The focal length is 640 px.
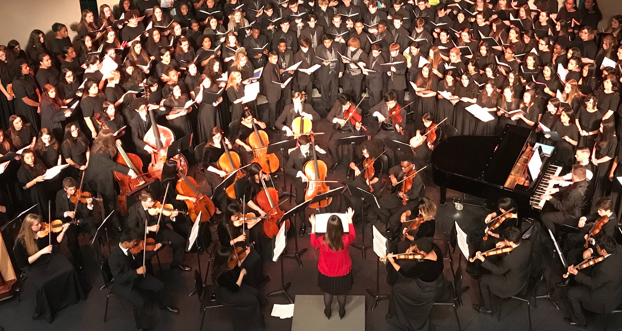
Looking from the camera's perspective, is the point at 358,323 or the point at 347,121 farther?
the point at 347,121

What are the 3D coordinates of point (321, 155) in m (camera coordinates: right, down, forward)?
(0.17, -0.15, 9.54)

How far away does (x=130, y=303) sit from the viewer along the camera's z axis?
749 cm

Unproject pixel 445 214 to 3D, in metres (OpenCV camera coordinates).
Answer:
(1.87, 0.67, 8.78)

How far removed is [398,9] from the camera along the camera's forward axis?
479 inches

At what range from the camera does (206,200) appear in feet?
26.8

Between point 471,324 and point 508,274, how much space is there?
2.50 feet

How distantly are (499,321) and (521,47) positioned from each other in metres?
5.44

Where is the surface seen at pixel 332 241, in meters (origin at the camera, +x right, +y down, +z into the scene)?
(0.23, 0.78, 6.63)

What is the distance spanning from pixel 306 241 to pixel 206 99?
2865 mm

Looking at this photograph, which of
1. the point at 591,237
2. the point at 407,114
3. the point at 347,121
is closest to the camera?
the point at 591,237

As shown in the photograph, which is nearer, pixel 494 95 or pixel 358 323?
pixel 358 323

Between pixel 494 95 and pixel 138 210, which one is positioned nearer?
pixel 138 210

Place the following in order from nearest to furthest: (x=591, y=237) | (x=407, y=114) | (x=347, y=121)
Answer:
(x=591, y=237), (x=347, y=121), (x=407, y=114)

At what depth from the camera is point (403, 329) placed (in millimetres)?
6990

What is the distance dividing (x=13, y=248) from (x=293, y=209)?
3160 mm

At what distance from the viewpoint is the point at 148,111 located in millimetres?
9564

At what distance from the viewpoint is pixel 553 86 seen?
9.82 meters

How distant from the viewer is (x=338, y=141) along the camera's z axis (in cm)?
790

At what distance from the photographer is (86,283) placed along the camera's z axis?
7956 millimetres

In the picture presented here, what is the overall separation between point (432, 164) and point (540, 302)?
2177mm

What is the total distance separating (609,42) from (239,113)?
247 inches

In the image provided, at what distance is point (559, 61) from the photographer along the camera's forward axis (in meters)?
10.5
